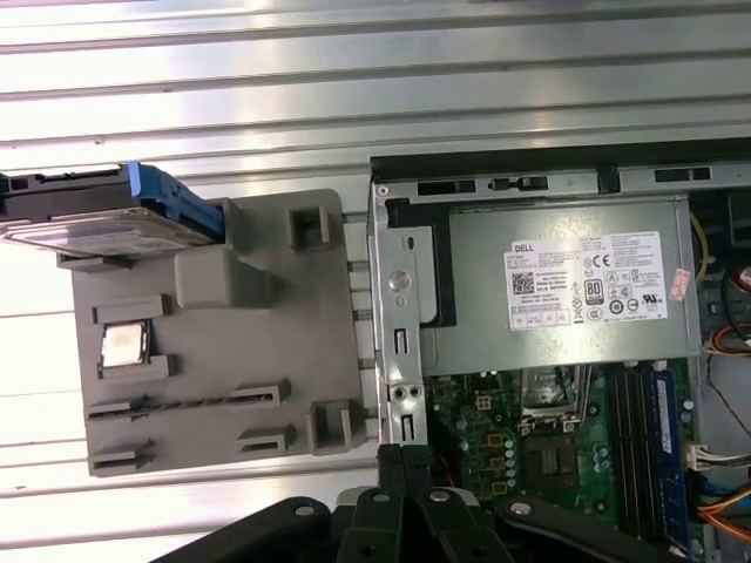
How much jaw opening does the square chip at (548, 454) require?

1.6 inches

